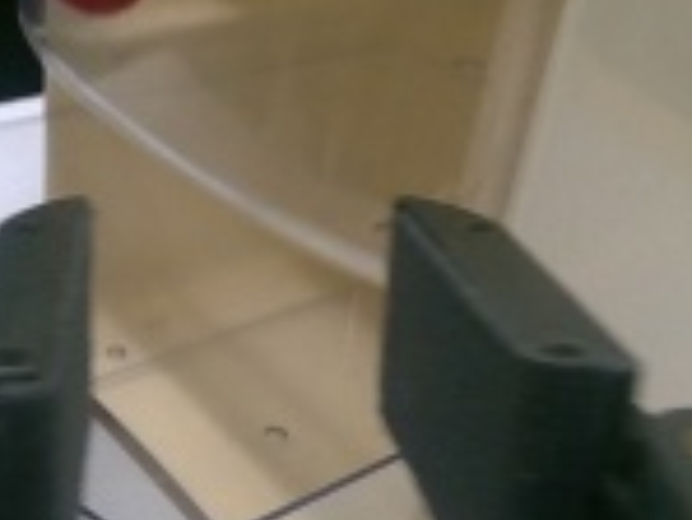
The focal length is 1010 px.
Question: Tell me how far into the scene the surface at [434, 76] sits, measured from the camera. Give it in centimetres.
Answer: about 13.0 cm

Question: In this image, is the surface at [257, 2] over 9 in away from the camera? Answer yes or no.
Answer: no

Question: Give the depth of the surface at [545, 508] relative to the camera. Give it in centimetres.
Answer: about 7.7 cm

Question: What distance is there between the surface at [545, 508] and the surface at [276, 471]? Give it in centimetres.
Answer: about 15.2 cm

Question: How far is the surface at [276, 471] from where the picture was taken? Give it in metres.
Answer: about 0.224 m

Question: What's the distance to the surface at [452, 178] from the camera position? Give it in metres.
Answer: about 0.134 m

